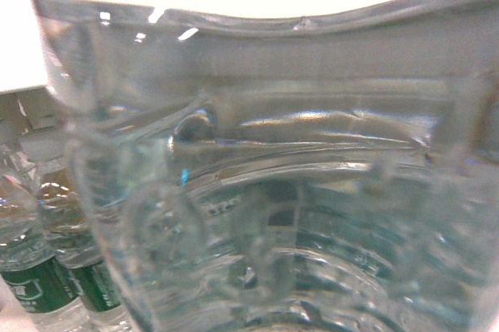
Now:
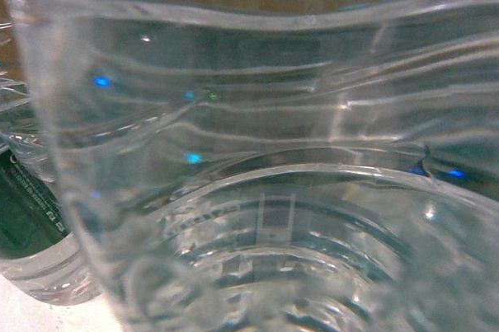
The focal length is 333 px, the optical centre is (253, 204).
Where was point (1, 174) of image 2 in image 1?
[48, 268]
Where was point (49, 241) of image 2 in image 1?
[63, 303]
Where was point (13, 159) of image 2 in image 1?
[54, 261]
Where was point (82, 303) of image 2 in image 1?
out of view
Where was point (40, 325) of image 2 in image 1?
out of view
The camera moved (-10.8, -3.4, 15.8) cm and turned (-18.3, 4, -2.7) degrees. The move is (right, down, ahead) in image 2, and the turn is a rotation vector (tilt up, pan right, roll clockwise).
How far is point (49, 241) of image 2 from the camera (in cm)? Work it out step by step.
Same point in image 1: (63, 303)
Lens distortion: small
Corrected for the turn = (63, 303) rotated by (18.3, -4, 2.7) degrees = (37, 186)
Parallax in y = 186 - 241 = -55 px
Pixels from centre = 186 - 204 = -18 px
Depth = (focal length * move down - pixels from centre * move ahead) / parallax = (333 * (-3.4) - (-18) * 15.8) / (-55) = (-1132.2 - (-284.4)) / (-55) = -847.8 / (-55) = 15.4 cm
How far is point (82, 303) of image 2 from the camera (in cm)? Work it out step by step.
Same point in image 1: out of view, so can't triangulate
Depth ~ 20.9 cm
